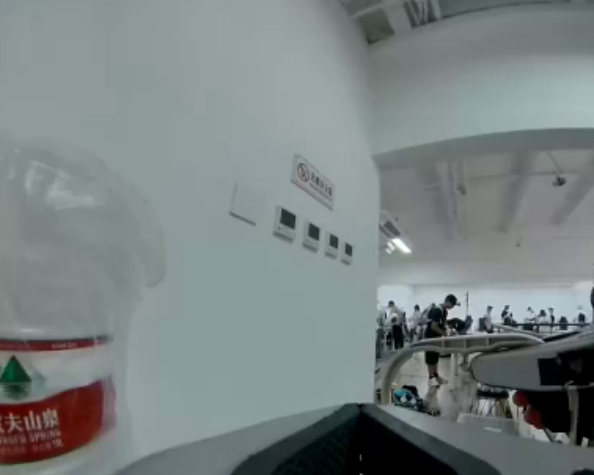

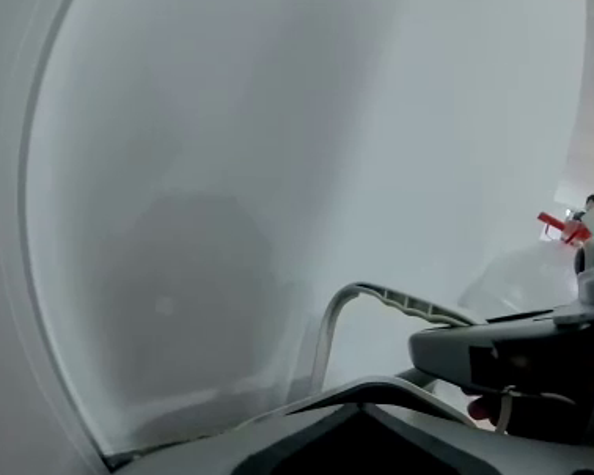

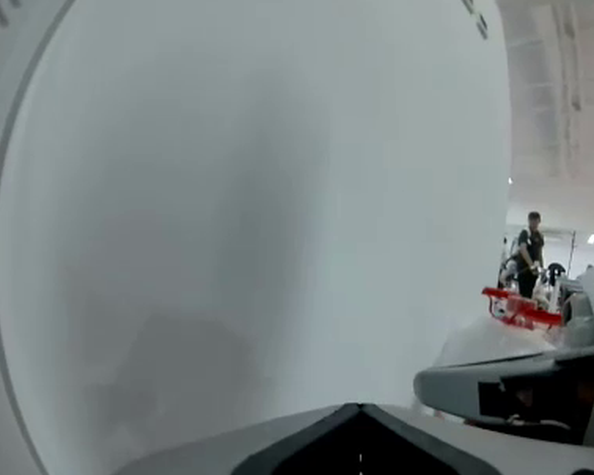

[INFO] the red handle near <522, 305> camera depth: 0.29 meters
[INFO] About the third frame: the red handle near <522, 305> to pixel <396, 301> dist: 0.24 meters
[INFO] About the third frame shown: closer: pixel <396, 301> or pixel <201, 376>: Pixel <201, 376>
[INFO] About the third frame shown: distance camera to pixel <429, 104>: 0.39 meters
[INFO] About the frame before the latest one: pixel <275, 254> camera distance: 0.21 meters
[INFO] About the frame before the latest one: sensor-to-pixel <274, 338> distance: 0.24 meters
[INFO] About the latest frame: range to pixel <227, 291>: 0.21 meters
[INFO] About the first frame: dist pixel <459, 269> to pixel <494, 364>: 5.62 meters
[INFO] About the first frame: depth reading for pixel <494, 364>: 0.12 meters
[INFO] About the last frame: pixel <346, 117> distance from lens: 0.28 meters
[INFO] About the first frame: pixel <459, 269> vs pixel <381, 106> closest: Pixel <381, 106>
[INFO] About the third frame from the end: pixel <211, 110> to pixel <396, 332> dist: 5.12 meters
